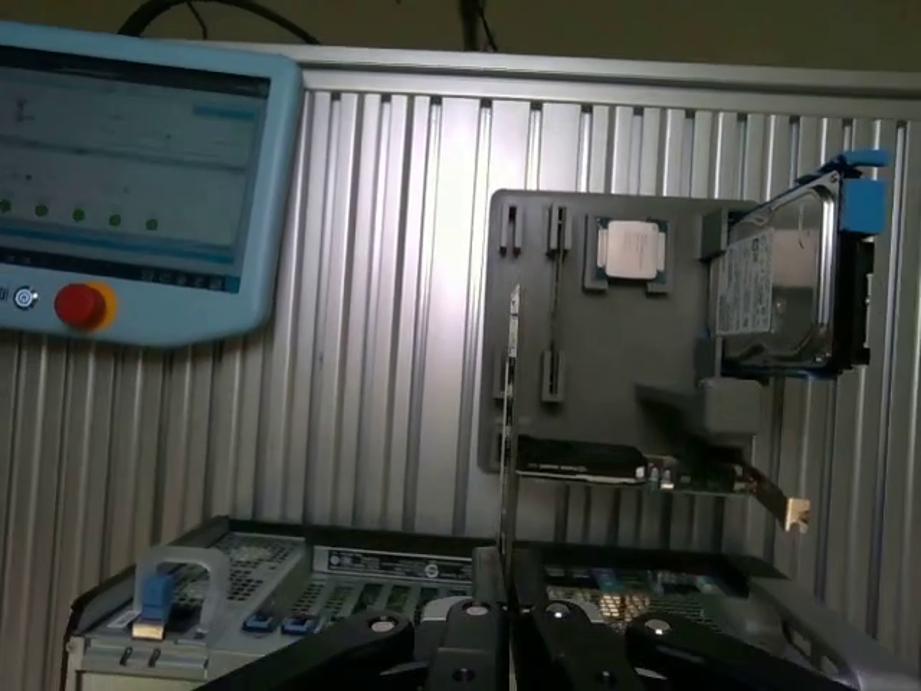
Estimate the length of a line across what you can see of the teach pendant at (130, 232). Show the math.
Physical size ~ 22.7 cm
Endpoints: (118, 341), (153, 41)
Size in pixels = sqrt((153 - 118)**2 + (341 - 41)**2) = 302 px
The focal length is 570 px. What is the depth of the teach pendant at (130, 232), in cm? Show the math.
Distance = focal length * physical size / size in pixels = 570 * 22.7 / 302 = 42.8 cm
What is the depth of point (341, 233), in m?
0.446
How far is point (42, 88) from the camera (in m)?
0.428
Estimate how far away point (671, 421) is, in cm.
42.8
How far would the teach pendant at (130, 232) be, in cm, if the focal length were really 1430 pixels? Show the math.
Distance = focal length * physical size / size in pixels = 1430 * 22.7 / 302 = 107.5 cm
